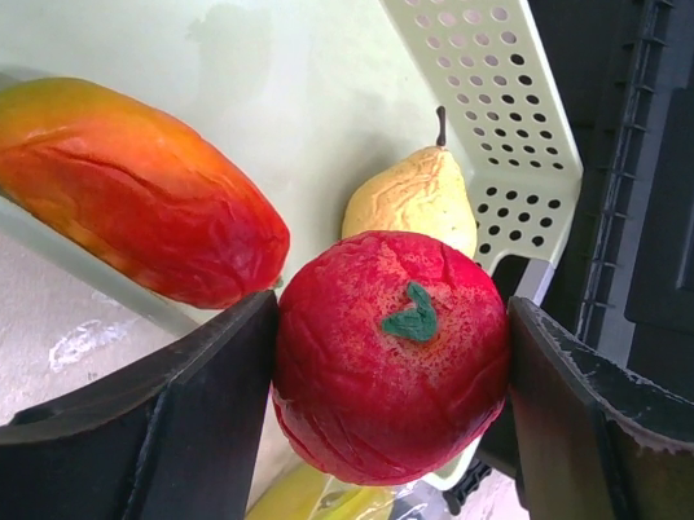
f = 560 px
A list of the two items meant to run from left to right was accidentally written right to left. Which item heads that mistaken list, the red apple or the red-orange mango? The red apple
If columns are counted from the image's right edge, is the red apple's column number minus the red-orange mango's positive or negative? Negative
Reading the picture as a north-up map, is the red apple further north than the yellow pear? No
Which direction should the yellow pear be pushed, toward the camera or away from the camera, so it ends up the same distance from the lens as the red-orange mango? Toward the camera
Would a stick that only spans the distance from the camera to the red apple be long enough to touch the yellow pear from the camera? No
